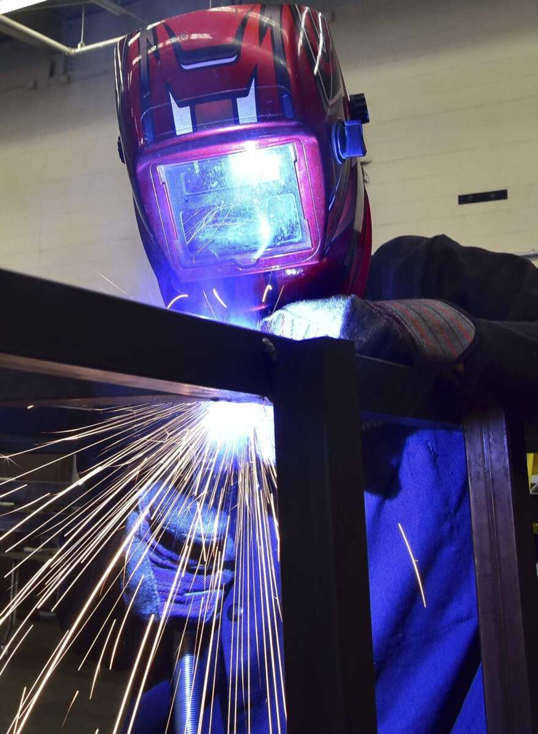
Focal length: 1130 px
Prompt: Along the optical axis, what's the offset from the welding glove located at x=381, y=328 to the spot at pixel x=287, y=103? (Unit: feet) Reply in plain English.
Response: With the welding glove located at x=381, y=328 set to zero depth, the spot at pixel x=287, y=103 sits at 1.5 ft.

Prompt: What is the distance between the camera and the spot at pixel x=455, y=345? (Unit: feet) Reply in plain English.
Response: The photo places the spot at pixel x=455, y=345 at a depth of 4.2 ft.

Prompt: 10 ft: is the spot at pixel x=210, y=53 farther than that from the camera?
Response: No.

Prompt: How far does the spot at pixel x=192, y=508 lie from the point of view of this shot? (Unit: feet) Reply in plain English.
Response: From the viewpoint of this photo, the spot at pixel x=192, y=508 is 5.3 ft away.

